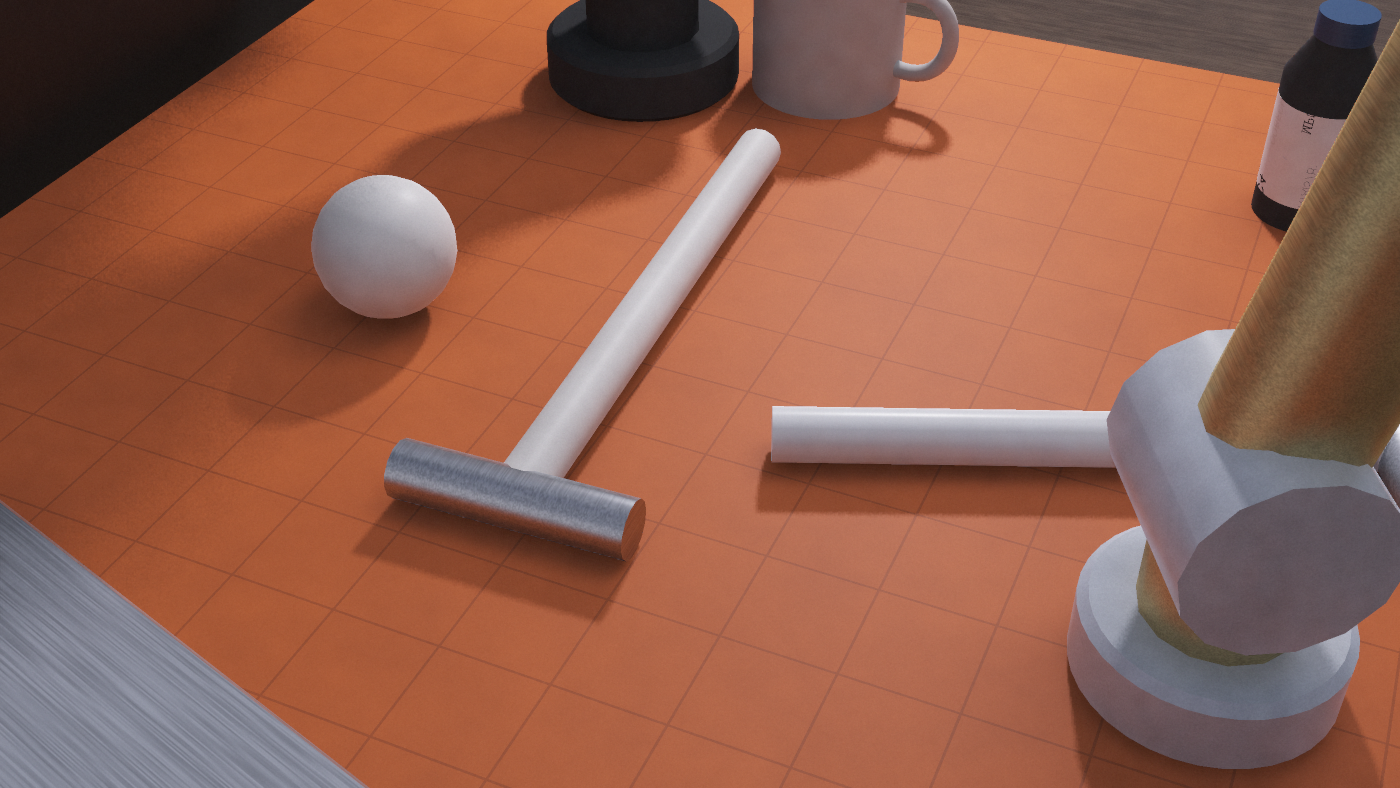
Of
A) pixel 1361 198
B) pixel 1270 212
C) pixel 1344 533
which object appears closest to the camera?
pixel 1361 198

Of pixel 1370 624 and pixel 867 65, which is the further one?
pixel 867 65

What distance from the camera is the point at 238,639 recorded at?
0.650m

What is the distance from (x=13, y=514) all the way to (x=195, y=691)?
140mm

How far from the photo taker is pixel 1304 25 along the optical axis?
8.596ft

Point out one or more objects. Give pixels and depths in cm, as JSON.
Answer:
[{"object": "ball", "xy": [384, 246], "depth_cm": 77.2}, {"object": "bottle", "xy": [1314, 106], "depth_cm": 83.5}]

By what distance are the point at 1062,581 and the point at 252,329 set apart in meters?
0.411

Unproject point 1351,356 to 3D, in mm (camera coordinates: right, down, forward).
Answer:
(202, -12, 509)

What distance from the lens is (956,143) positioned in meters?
0.955

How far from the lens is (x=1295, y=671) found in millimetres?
589

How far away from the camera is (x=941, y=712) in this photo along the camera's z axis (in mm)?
620

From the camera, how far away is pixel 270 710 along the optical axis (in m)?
0.609

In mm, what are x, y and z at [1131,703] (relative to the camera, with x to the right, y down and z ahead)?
(157, 112, 596)

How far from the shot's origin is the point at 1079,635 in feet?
2.025

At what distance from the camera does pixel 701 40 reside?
0.983 meters

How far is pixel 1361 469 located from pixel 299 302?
20.39 inches

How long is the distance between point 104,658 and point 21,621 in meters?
0.043

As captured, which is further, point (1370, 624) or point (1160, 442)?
point (1370, 624)
